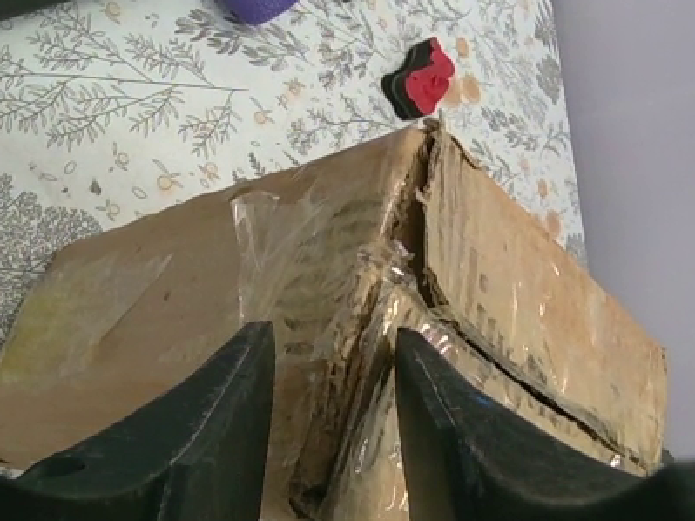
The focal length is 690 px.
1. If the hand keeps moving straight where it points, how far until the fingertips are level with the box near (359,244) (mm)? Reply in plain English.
Along where the gripper points, the separation between its tips and the box near (359,244) is 21 millimetres.
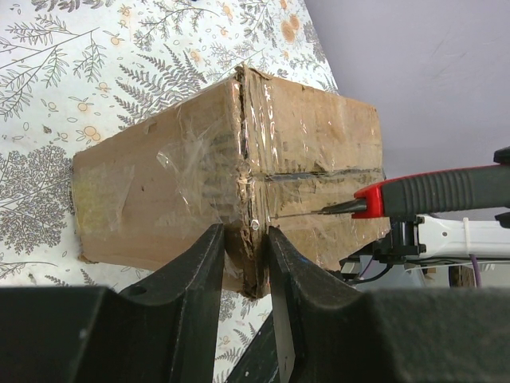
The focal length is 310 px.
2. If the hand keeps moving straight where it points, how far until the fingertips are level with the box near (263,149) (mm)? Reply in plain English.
Along where the gripper points, the separation between its tips and the box is 28 millimetres.
